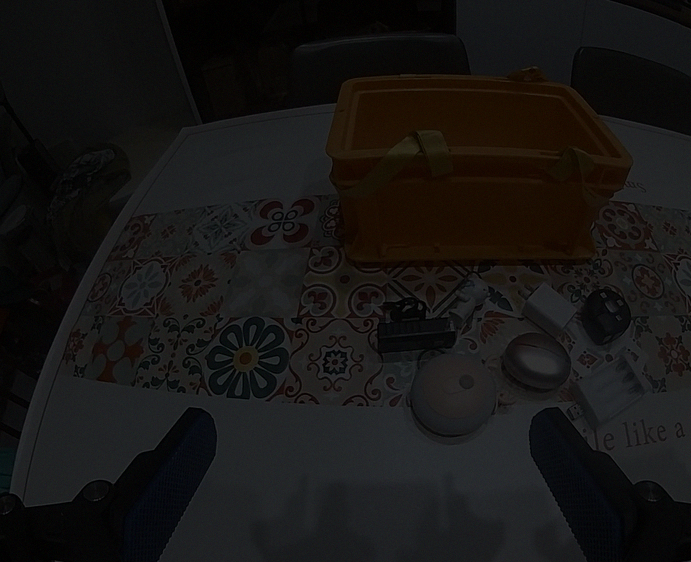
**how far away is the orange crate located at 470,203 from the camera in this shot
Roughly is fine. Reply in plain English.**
Looks like 35 cm.

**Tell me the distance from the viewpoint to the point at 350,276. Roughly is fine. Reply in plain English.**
Estimated at 42 cm.

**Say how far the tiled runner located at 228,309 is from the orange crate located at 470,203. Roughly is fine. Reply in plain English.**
Approximately 28 cm.

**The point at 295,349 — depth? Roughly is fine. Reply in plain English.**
37 cm from the camera.

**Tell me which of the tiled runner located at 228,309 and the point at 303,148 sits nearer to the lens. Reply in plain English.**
It's the tiled runner located at 228,309.

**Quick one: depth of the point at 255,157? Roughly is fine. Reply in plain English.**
It's about 61 cm away.

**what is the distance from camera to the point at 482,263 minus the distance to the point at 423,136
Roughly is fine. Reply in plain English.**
The point at 482,263 sits 11 cm further back.

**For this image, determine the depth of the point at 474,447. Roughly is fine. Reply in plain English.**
I'd estimate 28 cm.

